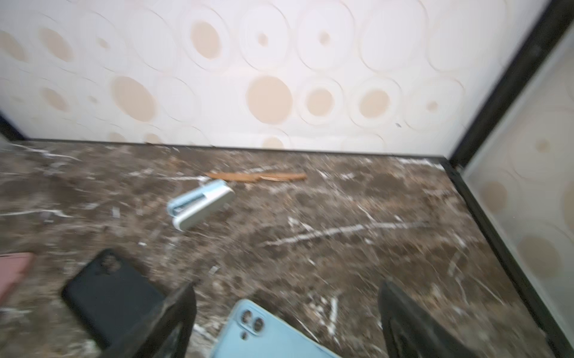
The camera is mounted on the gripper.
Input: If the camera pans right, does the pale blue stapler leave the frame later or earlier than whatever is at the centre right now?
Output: earlier
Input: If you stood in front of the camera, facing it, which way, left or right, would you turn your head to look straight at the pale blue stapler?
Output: right
